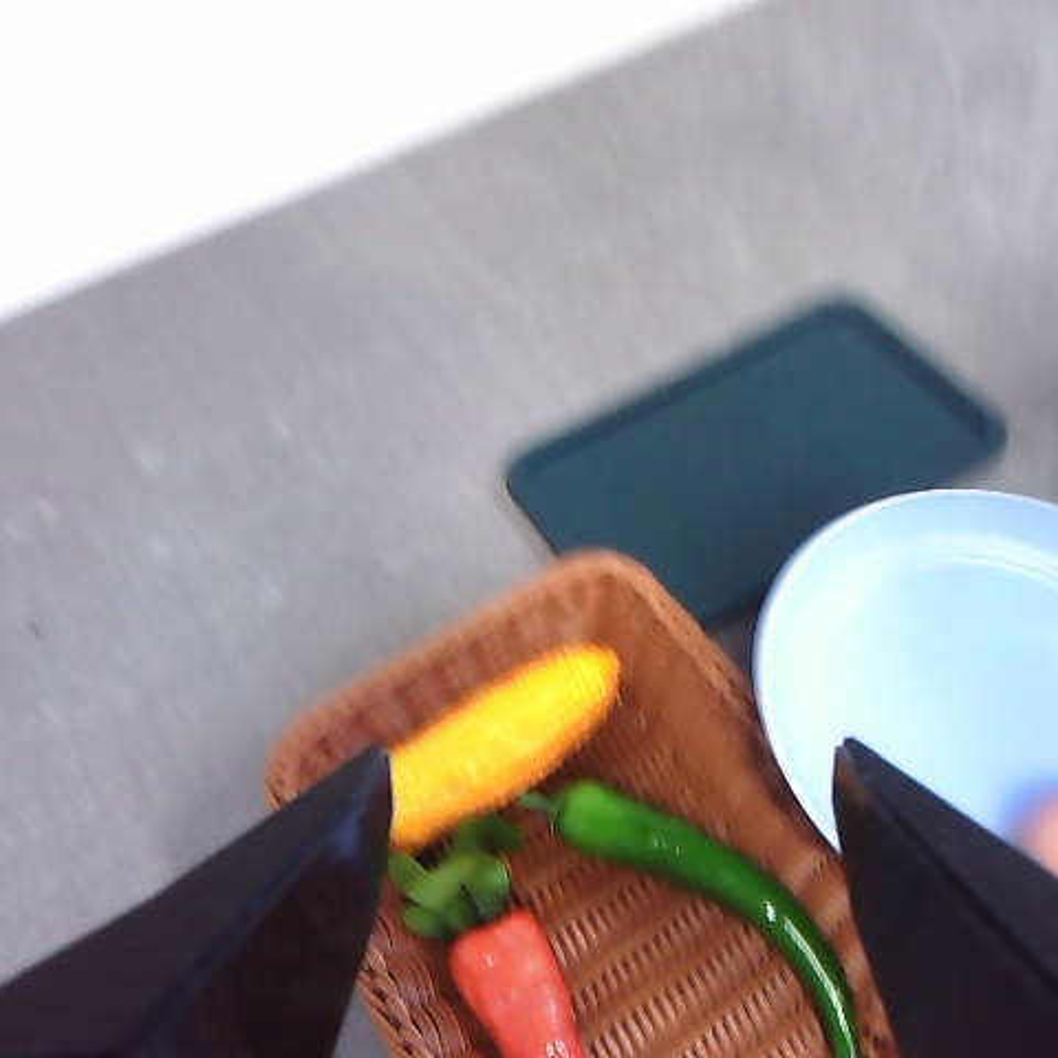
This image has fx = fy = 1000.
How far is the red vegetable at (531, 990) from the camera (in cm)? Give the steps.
Physical size ≈ 3.5 cm
Endpoints: (479, 1015), (564, 976)
Apparent size = √((564 - 479)² + (1015 - 976)²) = 94 px
Distance from the camera = focal length × physical size / apparent size = 1000 × 3.5 / 94 = 37.2 cm
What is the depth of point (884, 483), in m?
0.588
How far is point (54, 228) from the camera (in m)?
0.718
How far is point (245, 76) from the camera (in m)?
0.726
